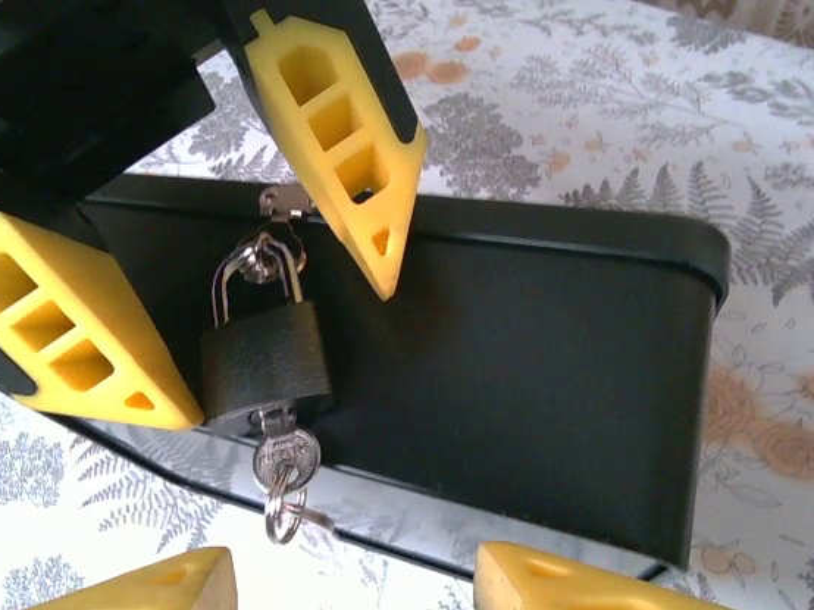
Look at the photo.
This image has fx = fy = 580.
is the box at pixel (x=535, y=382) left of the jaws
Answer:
no
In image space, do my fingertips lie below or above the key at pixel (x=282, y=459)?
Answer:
below
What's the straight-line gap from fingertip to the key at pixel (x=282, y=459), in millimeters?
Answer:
46
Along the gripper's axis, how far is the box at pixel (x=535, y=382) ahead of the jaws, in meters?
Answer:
0.049
